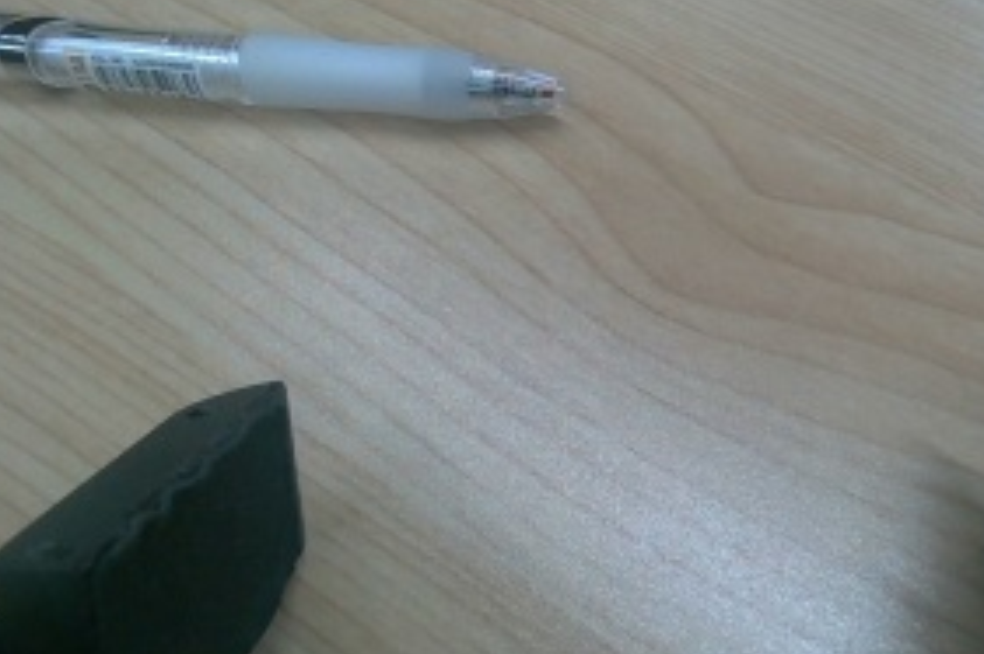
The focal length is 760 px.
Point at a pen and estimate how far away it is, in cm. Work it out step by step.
Location: (257, 68)
Endpoints: (197, 101), (202, 31)
Size in pixels = √((202 - 197)² + (101 - 31)²) = 70 px
Physical size ≈ 1.2 cm
Distance = focal length × physical size / size in pixels = 760 × 1.2 / 70 = 13.0 cm
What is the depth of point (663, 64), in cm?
13.7
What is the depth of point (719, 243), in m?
0.12
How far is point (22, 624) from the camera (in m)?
0.06
